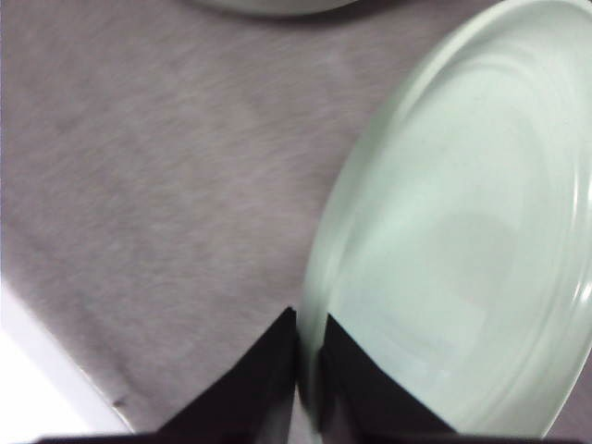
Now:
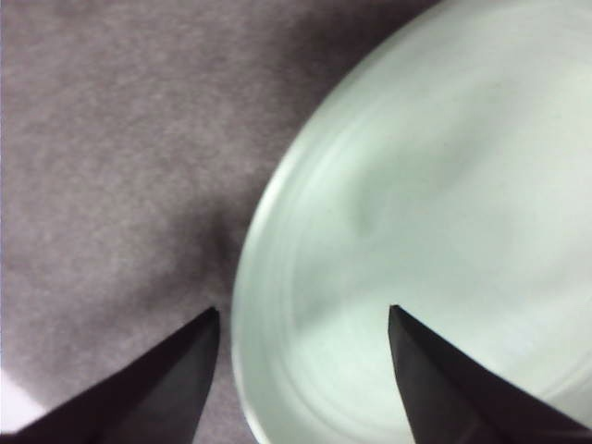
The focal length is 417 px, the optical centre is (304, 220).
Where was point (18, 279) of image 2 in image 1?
[40, 256]
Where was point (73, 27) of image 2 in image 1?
[67, 132]
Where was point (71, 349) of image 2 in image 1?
[66, 297]
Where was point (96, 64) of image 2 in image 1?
[77, 147]
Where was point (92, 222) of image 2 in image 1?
[77, 223]
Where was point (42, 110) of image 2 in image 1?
[53, 170]
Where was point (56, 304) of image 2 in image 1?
[59, 270]
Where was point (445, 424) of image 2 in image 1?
on the gripper
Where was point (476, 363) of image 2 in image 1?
on the gripper
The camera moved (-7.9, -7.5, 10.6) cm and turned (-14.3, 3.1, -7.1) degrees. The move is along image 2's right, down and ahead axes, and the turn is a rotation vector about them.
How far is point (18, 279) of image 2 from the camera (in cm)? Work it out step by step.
Match in image 1: (40, 256)
Lens distortion: small
Corrected for the turn = (40, 256) rotated by (14.3, -3.1, 7.1) degrees = (5, 114)
Shift in y = 114 − 279 = -165 px
Pixels from centre = 114 − 220 = -106 px
Depth = (focal length × move down − pixels from centre × move ahead) ÷ shift = (417 × (-7.5) − (-106) × 10.6) ÷ (-165) = (-3127.5 − (-1123.6)) ÷ (-165) = -2003.9 ÷ (-165) = 12.1 cm
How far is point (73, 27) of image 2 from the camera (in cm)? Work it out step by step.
Match in image 1: (67, 132)
Lens distortion: small
Corrected for the turn = (67, 132) rotated by (14.3, -3.1, 7.1) degrees = (31, -26)
Shift in y = -26 − 27 = -53 px
Pixels from centre = -26 − 220 = -246 px
Depth = (focal length × move down − pixels from centre × move ahead) ÷ shift = (417 × (-7.5) − (-246) × 10.6) ÷ (-53) = (-3127.5 − (-2607.6)) ÷ (-53) = -519.9 ÷ (-53) = 9.8 cm
